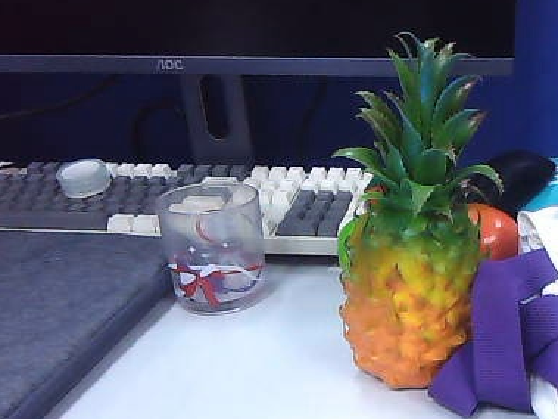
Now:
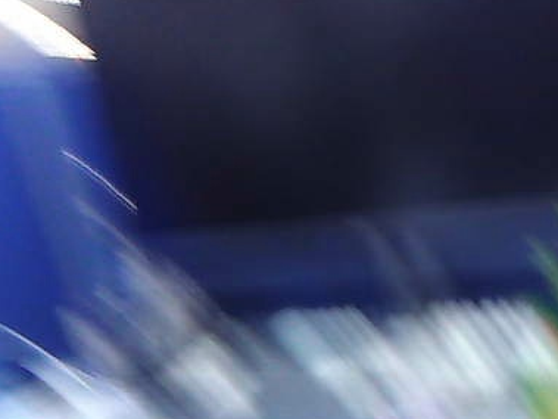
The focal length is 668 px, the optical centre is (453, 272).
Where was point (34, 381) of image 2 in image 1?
out of view
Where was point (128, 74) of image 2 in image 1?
out of view
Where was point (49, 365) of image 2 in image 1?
out of view
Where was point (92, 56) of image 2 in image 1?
out of view
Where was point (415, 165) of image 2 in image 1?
out of view
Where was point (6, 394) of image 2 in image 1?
out of view
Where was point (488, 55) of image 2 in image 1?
out of view
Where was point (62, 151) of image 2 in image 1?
out of view
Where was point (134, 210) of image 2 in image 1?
out of view
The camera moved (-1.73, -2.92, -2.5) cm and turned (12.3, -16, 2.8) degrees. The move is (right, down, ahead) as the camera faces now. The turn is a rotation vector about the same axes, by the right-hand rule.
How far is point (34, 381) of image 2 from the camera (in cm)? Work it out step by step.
In image 1: out of view, so can't triangulate
Estimated depth: about 88.0 cm
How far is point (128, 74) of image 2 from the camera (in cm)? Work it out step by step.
In image 1: out of view, so can't triangulate
Estimated depth: about 71.2 cm
